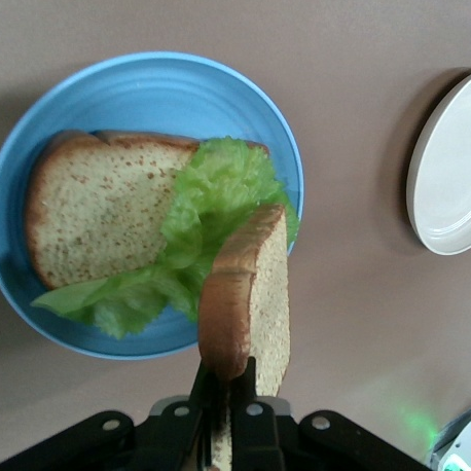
Q1. Which side of the image has the toast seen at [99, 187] in it, left or right?
A1. left

Q2. If the wrist turned the camera away from the toast, would it be turning right or left?
A2. right

